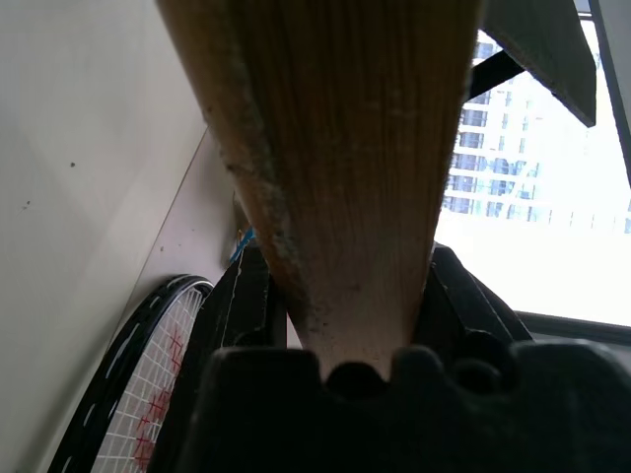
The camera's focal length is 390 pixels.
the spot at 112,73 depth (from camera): 240 millimetres
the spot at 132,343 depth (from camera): 254 millimetres
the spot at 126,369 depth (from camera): 243 millimetres
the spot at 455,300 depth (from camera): 67 millimetres
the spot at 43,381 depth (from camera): 206 millimetres
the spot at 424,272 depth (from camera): 69 millimetres
